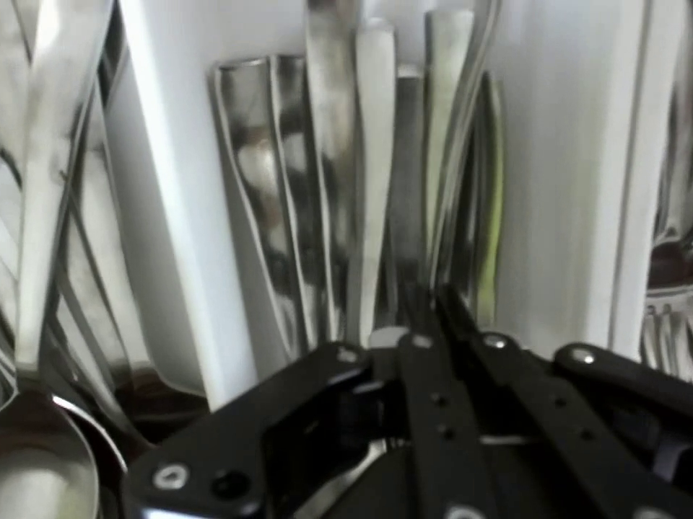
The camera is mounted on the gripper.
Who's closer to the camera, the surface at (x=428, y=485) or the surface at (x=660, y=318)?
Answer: The surface at (x=428, y=485)
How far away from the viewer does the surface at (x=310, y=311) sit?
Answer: 18.6 cm
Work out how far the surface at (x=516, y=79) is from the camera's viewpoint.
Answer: 16.1 cm
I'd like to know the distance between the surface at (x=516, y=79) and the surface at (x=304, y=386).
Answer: 11.3 cm
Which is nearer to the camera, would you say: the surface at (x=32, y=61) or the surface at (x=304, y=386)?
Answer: The surface at (x=304, y=386)
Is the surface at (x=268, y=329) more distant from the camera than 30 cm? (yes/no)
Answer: No
